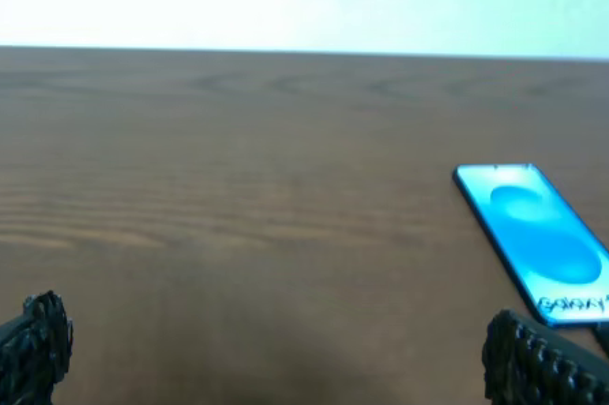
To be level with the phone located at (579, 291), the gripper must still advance 15 cm.
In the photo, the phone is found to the right of the gripper.
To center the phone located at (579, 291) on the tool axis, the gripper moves 19 cm right and 11 cm down.
